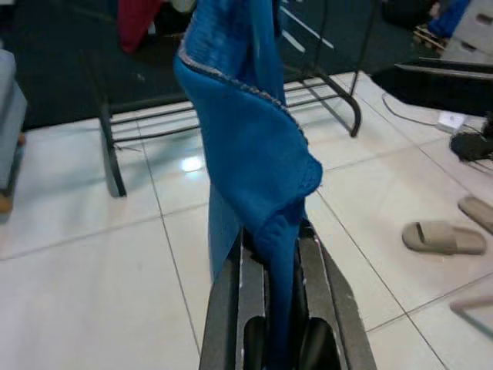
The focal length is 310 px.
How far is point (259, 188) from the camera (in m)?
0.075
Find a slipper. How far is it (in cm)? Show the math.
Position in the image: (442, 237)
Endpoints: (444, 220), (444, 254)
Apparent size = 254 - 220 = 34 px
Physical size ≈ 10.5 cm
Distance = focal length × physical size / apparent size = 310 × 10.5 / 34 = 95.7 cm
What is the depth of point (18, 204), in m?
0.962
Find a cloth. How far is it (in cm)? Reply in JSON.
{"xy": [253, 153], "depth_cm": 7.5}
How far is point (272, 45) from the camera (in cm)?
8.7
